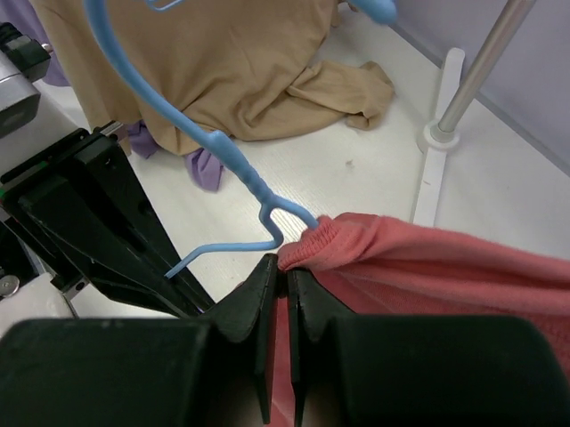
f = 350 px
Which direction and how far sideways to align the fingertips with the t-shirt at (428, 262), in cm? Right by 7.4 cm.
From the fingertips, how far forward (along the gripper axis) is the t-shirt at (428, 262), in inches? Around 0.6 in.
